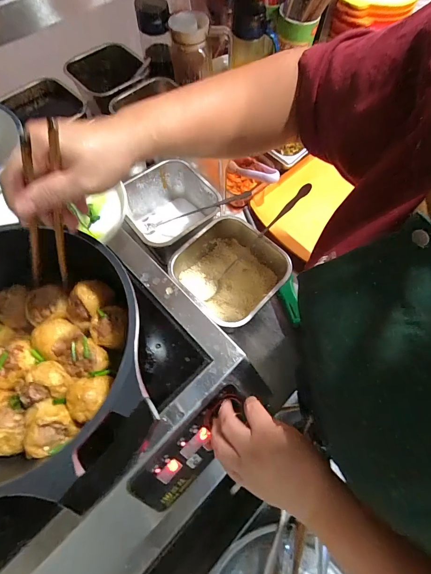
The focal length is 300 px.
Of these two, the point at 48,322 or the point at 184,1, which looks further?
the point at 184,1

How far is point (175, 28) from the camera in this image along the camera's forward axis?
54.0cm

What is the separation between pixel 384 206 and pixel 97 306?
1.042ft

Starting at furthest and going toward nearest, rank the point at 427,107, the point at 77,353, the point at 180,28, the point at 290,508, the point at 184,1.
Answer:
1. the point at 184,1
2. the point at 180,28
3. the point at 77,353
4. the point at 290,508
5. the point at 427,107

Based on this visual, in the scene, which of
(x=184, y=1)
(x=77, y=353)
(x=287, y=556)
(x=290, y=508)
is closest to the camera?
(x=290, y=508)

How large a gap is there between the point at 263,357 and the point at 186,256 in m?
0.210

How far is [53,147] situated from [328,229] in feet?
0.830

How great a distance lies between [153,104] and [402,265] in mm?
261

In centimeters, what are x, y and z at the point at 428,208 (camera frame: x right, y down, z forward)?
(14.9, -5.5, 20.4)

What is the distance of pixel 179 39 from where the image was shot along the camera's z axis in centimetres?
55.0

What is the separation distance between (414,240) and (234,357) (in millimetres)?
246

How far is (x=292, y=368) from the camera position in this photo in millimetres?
497

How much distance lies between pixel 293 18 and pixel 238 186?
427 millimetres

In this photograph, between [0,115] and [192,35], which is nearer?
[0,115]

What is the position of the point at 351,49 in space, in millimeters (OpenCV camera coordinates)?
(123, -214, 258)

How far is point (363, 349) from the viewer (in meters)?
0.240

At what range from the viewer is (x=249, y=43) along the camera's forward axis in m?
0.645

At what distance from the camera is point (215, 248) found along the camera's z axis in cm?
53.9

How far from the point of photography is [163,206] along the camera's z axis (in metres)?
0.624

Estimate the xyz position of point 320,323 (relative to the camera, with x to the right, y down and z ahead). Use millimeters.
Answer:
(102, 35, 292)

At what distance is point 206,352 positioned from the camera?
39.3 centimetres

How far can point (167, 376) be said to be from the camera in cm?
53.4

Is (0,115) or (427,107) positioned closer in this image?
(427,107)
